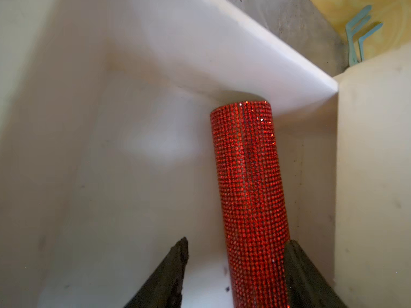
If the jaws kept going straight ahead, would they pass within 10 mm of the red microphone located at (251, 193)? no
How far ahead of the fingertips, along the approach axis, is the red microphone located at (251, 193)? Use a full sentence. Along the tool axis, the red microphone located at (251, 193) sits beyond the tool tip by 0.7 in.
